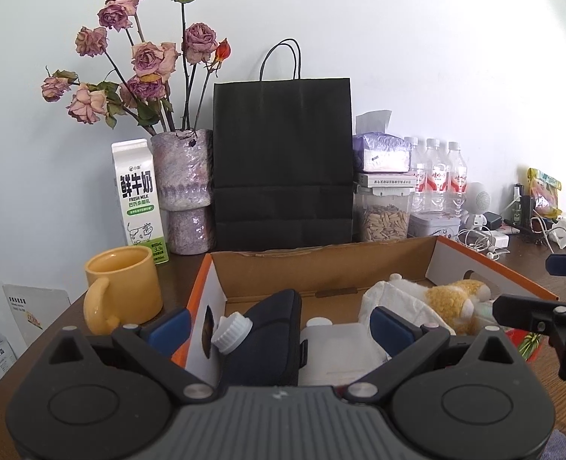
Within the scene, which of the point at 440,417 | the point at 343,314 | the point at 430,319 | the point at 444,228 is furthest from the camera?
the point at 444,228

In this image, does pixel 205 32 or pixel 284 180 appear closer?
pixel 205 32

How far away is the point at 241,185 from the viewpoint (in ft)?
1.671

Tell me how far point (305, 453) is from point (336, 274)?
0.333 m

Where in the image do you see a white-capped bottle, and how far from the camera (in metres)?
(231, 333), 0.226 metres

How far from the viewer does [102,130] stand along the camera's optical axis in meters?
0.565

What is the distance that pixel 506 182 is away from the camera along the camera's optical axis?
2.046 ft

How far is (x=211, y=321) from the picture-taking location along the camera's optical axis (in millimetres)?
258

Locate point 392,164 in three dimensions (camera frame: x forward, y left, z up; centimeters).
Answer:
(47.7, -20.0, 12.1)

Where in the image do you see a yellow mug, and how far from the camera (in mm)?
(122, 285), 280 mm

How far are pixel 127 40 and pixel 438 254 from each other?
80.4 cm

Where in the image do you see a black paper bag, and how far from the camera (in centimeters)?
[283,162], 49.9 centimeters

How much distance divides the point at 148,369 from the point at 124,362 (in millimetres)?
20

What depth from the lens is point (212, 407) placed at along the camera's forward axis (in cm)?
5.1

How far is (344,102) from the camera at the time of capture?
0.460 meters

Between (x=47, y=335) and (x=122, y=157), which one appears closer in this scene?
(x=47, y=335)

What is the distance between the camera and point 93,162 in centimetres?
58.5

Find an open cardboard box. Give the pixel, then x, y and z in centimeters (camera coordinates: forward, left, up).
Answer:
(320, 269), at (35.9, -4.9, -5.1)

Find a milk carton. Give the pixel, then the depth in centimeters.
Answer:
(138, 196), 44.6 centimeters

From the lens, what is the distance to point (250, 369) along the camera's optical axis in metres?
0.188

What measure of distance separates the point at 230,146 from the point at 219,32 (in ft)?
1.000

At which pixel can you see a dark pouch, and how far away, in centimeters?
[271, 327], 22.4 centimeters

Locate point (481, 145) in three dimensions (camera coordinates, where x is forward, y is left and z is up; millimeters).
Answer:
(597, -534, 232)
